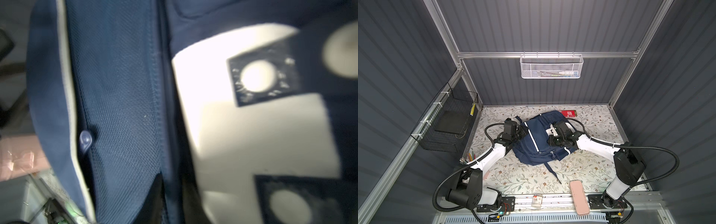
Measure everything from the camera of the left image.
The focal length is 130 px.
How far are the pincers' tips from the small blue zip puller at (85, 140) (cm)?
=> 8.0
